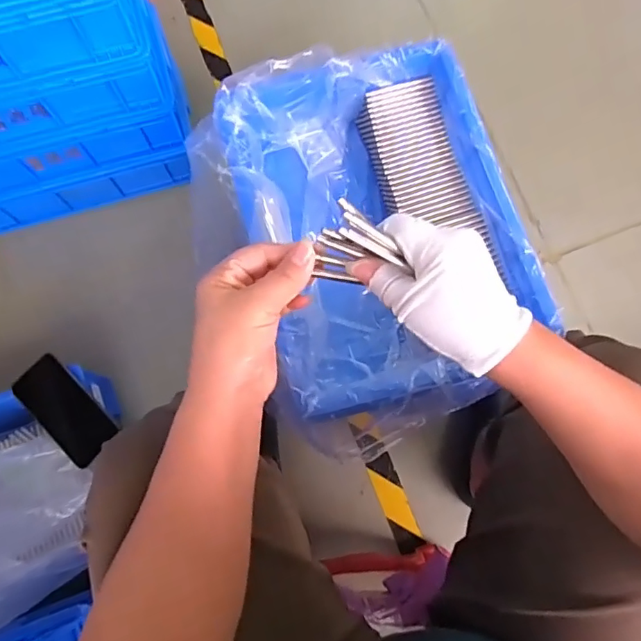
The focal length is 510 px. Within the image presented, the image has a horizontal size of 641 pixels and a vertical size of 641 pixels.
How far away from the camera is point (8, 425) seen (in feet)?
2.38

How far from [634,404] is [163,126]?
721 mm

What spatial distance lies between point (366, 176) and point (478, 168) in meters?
0.16

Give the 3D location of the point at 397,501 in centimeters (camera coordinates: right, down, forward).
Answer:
(12.9, 30.4, 86.4)

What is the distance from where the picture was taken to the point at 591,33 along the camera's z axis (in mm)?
1308

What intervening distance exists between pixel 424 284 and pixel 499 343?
0.06 metres

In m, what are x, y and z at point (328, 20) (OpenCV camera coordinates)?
(0.016, -0.602, 1.029)

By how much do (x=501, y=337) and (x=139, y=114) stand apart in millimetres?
653

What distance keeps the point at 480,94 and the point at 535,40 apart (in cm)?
23.7

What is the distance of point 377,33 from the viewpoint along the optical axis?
3.438 ft

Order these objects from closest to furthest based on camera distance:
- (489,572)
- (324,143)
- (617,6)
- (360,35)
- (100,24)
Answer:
1. (489,572)
2. (100,24)
3. (324,143)
4. (360,35)
5. (617,6)

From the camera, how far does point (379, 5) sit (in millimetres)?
1030

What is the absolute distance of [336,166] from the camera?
71.7 centimetres

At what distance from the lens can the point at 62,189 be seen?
0.85 m

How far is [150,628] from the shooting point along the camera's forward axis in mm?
303

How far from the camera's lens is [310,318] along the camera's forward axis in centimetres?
64.4

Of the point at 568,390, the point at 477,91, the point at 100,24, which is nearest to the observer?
the point at 568,390

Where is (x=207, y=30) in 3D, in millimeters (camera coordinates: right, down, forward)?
(-220, -566, 1002)

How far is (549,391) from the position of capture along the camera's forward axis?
0.33 meters

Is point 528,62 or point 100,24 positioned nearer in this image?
point 100,24

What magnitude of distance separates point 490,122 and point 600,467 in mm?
1544

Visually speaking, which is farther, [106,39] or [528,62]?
[528,62]
